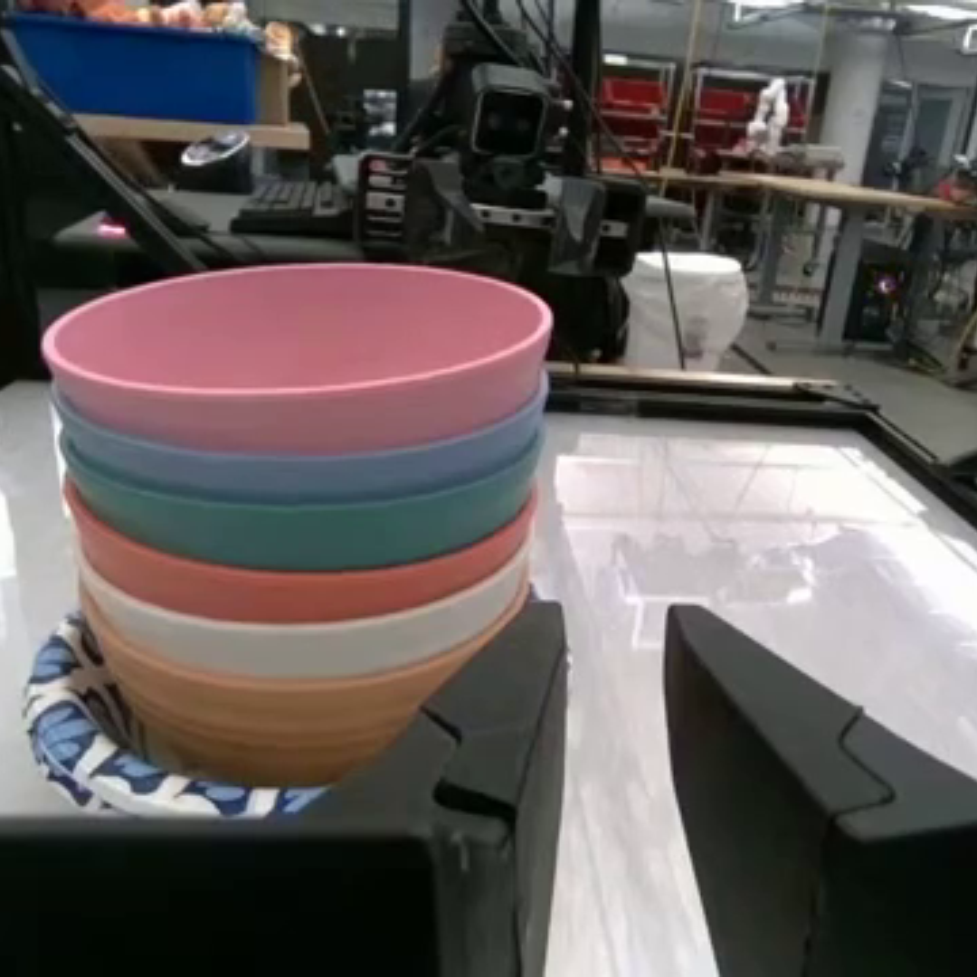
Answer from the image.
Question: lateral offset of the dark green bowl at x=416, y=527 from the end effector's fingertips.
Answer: left: 41 millimetres

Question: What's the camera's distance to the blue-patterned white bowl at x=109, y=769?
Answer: 245 millimetres

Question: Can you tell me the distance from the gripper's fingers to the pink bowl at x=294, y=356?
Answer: 257 millimetres

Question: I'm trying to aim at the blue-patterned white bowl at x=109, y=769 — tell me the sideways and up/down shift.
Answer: left: 129 millimetres, down: 103 millimetres

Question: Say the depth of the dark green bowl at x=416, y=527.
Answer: 236 millimetres

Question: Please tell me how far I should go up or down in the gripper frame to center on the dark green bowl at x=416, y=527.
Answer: down: 36 millimetres

